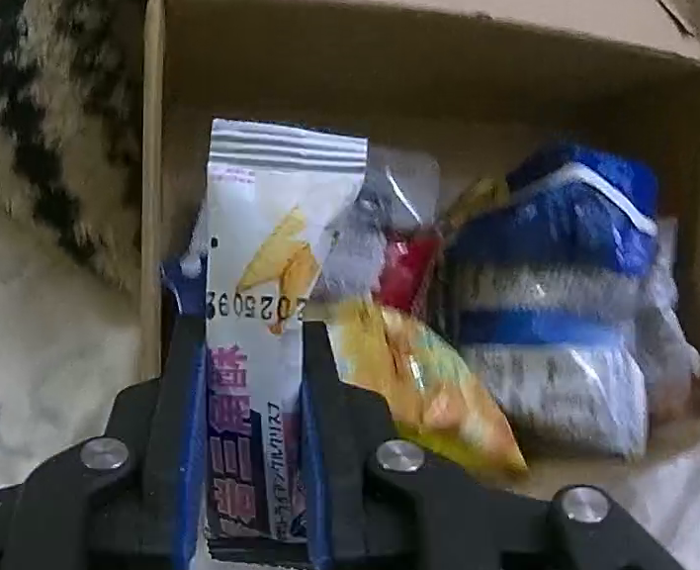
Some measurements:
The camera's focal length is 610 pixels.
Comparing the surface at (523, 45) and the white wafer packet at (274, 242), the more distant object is the surface at (523, 45).
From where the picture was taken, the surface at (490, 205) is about 28.0 centimetres away.
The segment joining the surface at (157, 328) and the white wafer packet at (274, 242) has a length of 9.0 centimetres.
